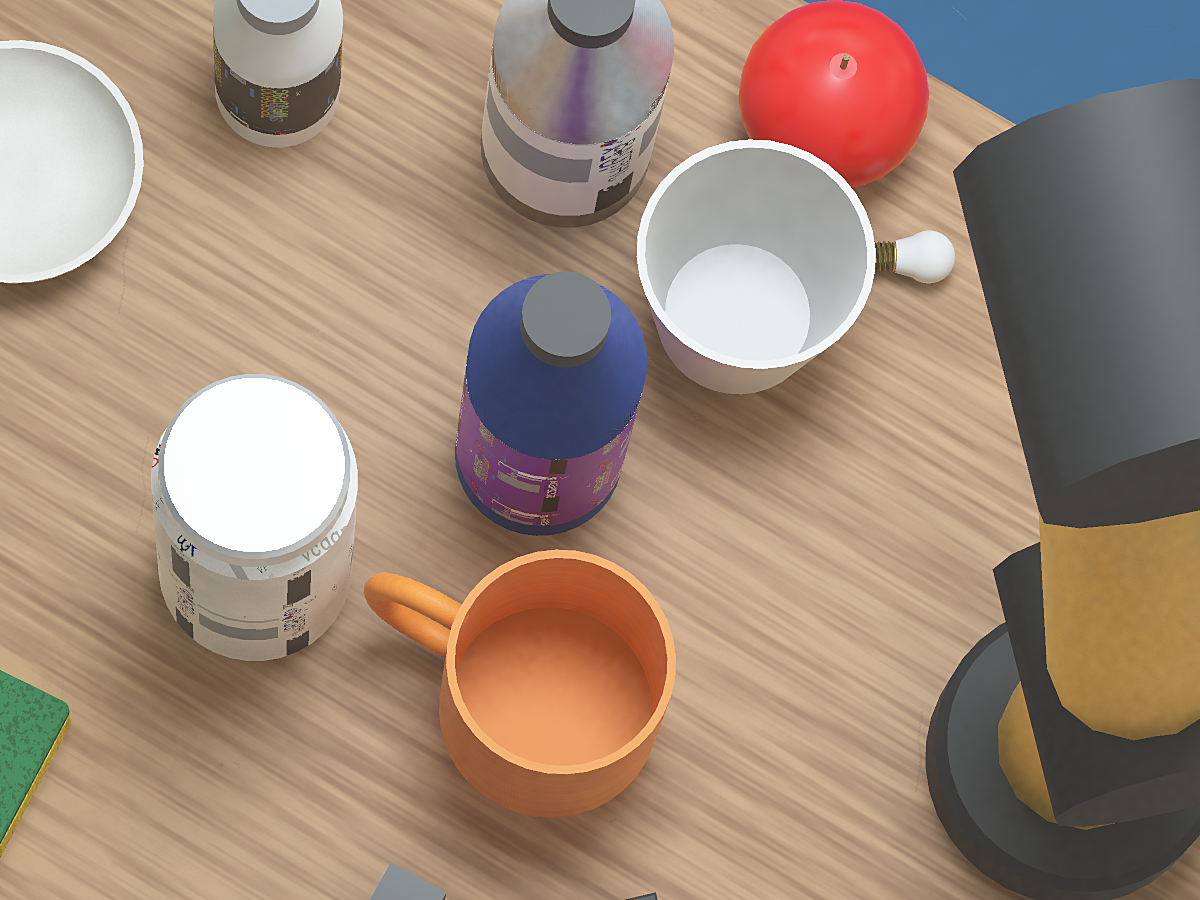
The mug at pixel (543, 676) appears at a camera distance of 1.84 m.
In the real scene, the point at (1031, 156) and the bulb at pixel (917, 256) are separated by 0.67 m, point to point.
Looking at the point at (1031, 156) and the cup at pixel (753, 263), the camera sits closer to the point at (1031, 156).
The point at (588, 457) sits 1.76 m from the camera.
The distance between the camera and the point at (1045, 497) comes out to 1.21 m.
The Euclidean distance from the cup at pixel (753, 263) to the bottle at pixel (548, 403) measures 0.19 m.
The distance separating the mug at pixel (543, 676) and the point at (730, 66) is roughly 0.25 m.
